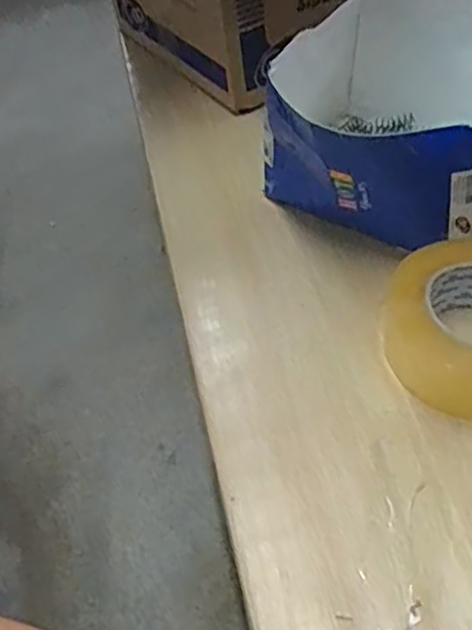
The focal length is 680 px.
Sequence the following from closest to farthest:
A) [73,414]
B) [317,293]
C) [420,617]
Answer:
[420,617] < [317,293] < [73,414]

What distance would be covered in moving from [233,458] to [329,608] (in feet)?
0.383

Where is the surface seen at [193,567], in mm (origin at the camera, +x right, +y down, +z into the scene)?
(-82, 493, 1338)

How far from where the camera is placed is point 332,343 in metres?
0.523

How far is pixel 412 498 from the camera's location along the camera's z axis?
429mm

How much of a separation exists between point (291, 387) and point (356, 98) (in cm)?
36.6

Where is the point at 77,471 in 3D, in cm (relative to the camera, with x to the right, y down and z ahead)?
(-36.2, 35.8, 158.3)

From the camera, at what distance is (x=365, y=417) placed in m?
0.476

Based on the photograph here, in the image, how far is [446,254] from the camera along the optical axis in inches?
19.81

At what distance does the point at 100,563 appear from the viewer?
1.410 meters

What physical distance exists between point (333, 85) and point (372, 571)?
47.5 centimetres

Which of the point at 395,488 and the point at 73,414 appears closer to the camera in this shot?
the point at 395,488

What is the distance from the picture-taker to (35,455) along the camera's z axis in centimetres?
161.4

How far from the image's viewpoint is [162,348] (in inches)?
73.48

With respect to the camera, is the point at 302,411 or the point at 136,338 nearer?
the point at 302,411

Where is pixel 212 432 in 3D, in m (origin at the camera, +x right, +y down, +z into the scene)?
(-0.016, 0.082, 0.473)

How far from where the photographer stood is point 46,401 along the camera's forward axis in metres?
1.712

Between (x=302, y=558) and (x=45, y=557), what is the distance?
1.155 metres

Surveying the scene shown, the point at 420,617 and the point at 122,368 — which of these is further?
the point at 122,368

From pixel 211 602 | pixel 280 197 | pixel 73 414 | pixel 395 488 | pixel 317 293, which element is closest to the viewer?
pixel 395 488

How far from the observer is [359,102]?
2.345 feet

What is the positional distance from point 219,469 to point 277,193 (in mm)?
286

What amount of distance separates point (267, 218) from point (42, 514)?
113.0cm
